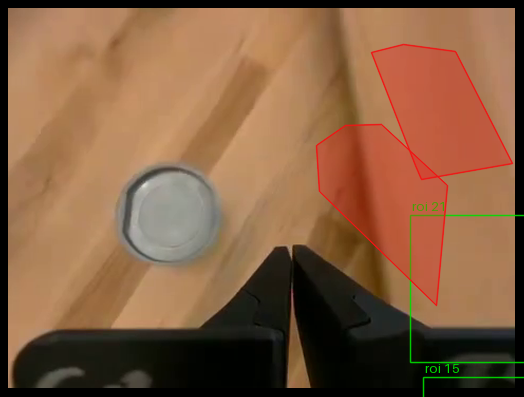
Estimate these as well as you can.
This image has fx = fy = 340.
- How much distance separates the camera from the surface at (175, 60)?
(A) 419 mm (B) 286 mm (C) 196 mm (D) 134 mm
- B
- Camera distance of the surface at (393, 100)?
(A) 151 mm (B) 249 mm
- B
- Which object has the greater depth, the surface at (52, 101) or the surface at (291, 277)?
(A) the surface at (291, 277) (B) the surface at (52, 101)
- B
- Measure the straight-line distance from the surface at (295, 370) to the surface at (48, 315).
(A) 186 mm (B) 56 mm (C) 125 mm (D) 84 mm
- A
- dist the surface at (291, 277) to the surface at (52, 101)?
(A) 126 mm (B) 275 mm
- B
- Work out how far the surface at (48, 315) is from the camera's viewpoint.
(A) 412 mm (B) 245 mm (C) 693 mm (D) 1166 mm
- B
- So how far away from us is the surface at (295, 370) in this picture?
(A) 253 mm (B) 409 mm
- A
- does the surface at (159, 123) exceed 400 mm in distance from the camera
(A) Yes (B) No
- B
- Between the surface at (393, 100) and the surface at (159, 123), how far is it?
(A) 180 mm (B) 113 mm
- A
